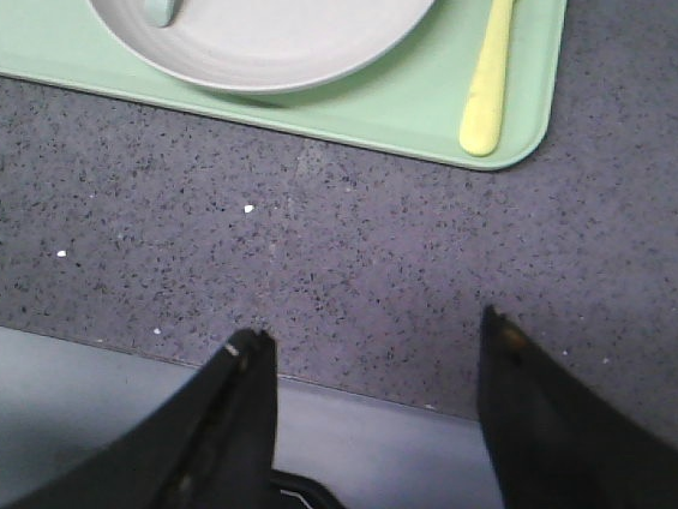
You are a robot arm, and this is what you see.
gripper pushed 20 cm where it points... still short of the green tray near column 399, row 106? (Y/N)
Y.
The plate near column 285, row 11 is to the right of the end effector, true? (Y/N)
N.
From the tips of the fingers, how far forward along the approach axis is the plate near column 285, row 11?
28.4 cm.
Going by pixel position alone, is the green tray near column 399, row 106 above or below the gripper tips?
Above.
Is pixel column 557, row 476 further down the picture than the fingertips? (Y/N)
Y.
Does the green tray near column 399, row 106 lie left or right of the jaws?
Right.
